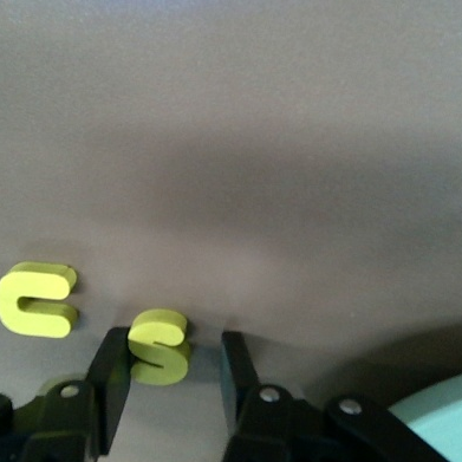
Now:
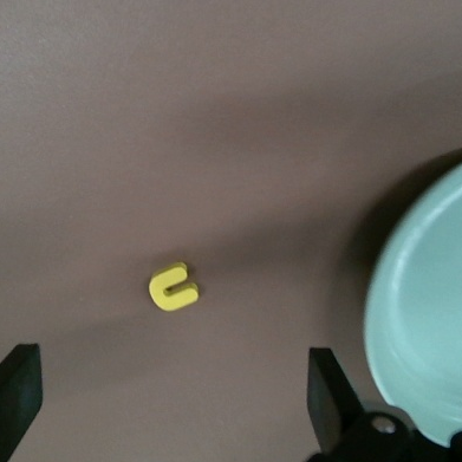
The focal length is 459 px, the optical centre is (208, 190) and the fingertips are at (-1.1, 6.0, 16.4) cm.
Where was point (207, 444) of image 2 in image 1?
out of view
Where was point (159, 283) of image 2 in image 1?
[17, 285]
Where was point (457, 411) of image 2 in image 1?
out of view
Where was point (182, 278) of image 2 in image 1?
[58, 295]
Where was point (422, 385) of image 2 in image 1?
out of view
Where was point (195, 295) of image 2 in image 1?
[65, 328]
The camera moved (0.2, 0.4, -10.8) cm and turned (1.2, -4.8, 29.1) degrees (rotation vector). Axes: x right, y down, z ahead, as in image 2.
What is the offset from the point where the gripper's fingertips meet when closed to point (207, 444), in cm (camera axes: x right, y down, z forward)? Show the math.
Same point in image 1: out of view, so can't triangulate
Depth ≈ 29.3 cm
Right of the camera ≈ -0.1 cm
Down from the camera ≈ 16.4 cm
From the fingertips = (right, down, depth) - fingertips = (-0.1, 16.4, 29.3) - (-1.1, 6.0, 16.4) = (1.0, 10.4, 12.9) cm
Would closing now pinch that exact spot? no
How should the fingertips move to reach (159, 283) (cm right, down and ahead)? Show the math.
Same point in image 1: (17, 285)
Lens distortion: small
Without the rotation = (17, 285) rotated by (-1.2, 4.8, -29.1) degrees = (128, 362)
Shift in y = 362 - 283 = 79 px
Pixels from centre = 362 - 190 = 172 px
Depth = (focal length × move down - pixels from centre × move ahead) / shift = (459 × 0.4 - 172 × (-10.8)) / 79 = (183.6 - (-1857.6)) / 79 = 2041.2 / 79 = 25.8 cm
Right of the camera = (x - centre x) × depth / focal length = (159 - 208) × 25.8 / 459 = -2.8 cm
Down from the camera = (y - centre y) × depth / focal length = (283 - 190) × 25.8 / 459 = 5.2 cm
From the fingertips = (right, down, depth) - fingertips = (-2.8, 5.2, 25.8) - (-1.1, 6.0, 16.4) = (-1.7, -0.8, 9.4) cm
Would closing now pinch that exact spot? no
